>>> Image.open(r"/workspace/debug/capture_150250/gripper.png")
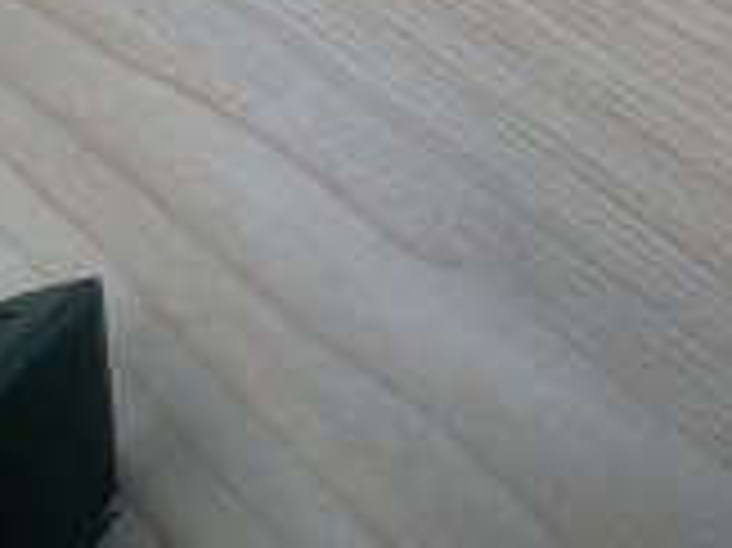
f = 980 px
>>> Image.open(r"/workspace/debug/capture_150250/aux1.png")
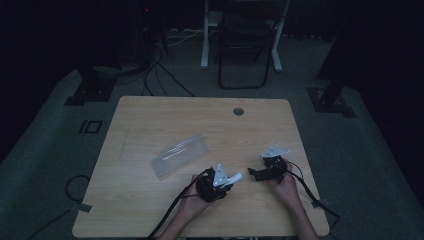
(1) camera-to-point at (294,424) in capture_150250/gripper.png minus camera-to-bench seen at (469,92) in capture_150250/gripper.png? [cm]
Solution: -2.0
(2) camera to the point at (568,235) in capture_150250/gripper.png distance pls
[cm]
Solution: 11.3
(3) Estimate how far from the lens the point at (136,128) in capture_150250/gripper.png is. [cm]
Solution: 12.3
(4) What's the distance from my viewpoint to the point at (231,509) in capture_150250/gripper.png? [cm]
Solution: 9.9
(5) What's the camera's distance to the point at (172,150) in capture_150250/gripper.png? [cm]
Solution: 12.1
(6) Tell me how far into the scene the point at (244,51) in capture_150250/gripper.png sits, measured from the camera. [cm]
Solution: 12.8
